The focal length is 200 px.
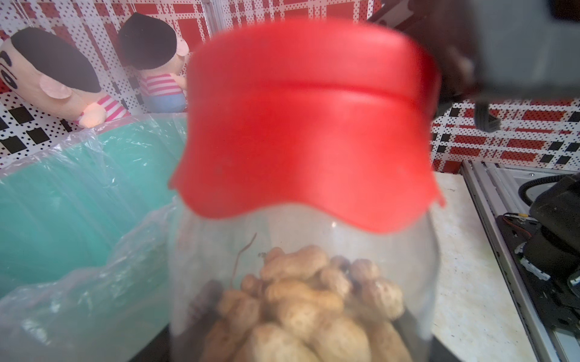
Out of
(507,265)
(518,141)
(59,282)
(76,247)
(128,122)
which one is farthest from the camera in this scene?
(518,141)

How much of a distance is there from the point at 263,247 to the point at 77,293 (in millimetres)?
89

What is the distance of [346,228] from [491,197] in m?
0.584

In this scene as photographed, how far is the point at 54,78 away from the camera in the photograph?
0.273 m

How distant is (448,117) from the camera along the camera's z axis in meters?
0.528

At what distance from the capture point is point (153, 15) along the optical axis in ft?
1.531

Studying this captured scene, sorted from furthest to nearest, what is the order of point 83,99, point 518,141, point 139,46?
1. point 518,141
2. point 139,46
3. point 83,99

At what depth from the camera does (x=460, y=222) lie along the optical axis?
1.366 feet

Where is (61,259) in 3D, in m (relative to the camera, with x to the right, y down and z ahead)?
(-0.236, 0.077, 0.208)

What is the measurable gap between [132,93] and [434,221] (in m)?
0.713

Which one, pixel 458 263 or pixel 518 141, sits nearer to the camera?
pixel 458 263

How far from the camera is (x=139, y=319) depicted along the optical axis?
0.091 m

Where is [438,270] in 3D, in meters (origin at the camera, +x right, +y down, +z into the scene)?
(0.232, 0.138, 0.326)

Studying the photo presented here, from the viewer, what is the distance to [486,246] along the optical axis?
0.372m

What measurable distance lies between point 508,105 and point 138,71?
0.820 meters

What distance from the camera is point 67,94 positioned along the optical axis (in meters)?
0.286

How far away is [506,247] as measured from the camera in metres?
0.362

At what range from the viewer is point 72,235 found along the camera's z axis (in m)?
0.220

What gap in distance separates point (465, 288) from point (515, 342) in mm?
69

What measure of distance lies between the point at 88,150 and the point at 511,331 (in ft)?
1.892

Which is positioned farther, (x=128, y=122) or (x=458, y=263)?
(x=458, y=263)

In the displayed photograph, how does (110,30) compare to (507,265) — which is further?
(110,30)

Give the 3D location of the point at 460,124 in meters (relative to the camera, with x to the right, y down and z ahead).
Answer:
(0.433, -0.132, 0.526)
